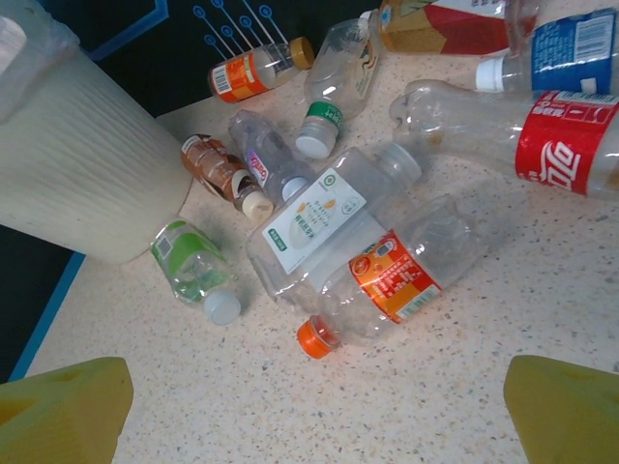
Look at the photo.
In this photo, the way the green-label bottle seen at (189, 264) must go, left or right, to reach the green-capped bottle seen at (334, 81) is right.
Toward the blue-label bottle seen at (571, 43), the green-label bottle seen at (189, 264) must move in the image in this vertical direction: up.
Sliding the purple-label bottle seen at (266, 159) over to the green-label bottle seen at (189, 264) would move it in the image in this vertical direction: down.
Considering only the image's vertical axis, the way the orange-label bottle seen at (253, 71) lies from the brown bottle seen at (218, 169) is up.
